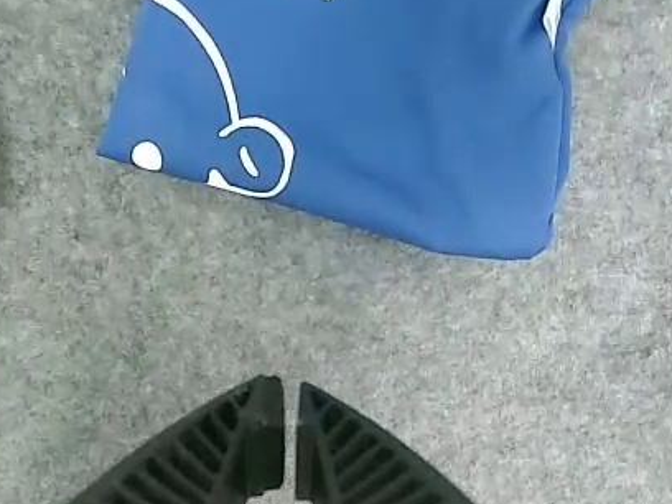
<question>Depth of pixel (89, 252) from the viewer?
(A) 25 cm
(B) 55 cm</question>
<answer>A</answer>
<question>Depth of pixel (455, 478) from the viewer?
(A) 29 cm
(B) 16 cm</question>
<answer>A</answer>
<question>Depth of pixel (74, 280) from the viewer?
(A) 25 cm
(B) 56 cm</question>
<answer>A</answer>
